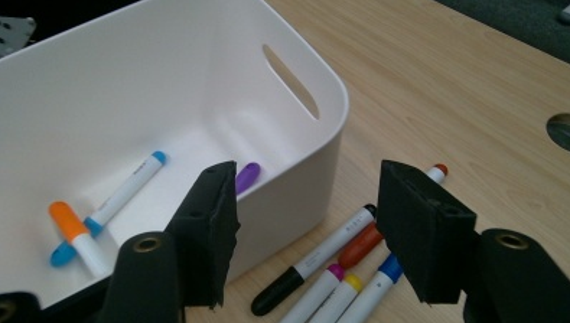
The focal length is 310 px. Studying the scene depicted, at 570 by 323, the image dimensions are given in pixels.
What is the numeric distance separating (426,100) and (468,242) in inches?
12.19

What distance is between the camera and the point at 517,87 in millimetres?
344

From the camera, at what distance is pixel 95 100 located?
0.265 metres

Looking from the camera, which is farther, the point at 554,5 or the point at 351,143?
the point at 554,5

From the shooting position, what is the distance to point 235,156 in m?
0.326

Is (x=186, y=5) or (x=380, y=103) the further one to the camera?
(x=380, y=103)

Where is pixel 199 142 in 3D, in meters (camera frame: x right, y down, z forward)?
(-0.092, -0.021, 0.338)

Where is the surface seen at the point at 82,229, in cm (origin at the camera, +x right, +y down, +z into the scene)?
(-17.6, 6.0, 26.8)

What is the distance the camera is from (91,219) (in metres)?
0.286

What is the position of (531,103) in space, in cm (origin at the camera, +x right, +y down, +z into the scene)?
(26.0, -6.2, 33.2)

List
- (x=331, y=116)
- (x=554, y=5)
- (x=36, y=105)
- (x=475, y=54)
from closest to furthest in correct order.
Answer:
(x=331, y=116)
(x=36, y=105)
(x=475, y=54)
(x=554, y=5)

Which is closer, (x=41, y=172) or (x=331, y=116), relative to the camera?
(x=331, y=116)

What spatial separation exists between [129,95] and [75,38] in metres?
0.065

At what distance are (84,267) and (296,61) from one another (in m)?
0.256

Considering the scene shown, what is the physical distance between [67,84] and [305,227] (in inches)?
8.69

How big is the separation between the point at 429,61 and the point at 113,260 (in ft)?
1.305

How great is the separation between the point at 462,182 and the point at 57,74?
35.5cm

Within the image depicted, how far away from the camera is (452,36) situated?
0.390 m

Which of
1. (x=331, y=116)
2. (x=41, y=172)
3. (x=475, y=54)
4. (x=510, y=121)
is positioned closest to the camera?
(x=331, y=116)

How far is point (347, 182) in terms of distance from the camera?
0.998ft

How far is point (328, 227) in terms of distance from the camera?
28.4cm

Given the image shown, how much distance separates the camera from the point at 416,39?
0.392 m

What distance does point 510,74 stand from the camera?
0.353 m
